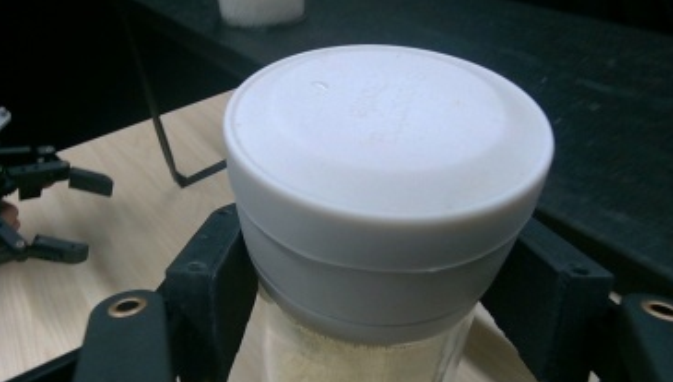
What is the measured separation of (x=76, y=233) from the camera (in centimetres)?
39.2

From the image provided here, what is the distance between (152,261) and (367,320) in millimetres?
346

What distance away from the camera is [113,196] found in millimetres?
437

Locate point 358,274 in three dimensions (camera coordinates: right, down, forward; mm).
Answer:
(3, 13, 61)

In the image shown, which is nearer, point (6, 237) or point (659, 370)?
point (659, 370)

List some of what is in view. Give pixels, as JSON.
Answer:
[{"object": "cap", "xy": [389, 155]}]

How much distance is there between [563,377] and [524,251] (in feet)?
0.079

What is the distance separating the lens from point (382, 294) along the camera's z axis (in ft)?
0.208

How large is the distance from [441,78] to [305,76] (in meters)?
0.026

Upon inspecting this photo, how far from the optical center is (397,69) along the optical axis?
0.264ft

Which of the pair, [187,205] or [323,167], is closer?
[323,167]

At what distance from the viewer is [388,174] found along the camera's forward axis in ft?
0.196

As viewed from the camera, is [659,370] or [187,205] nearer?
[659,370]

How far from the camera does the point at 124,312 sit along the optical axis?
0.065 metres

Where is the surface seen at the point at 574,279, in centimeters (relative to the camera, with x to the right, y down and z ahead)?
(4.2, 1.6, 7.0)

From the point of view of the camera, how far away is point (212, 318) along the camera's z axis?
0.070m

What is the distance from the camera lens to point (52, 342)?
0.989ft

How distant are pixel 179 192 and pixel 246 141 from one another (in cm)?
40.6
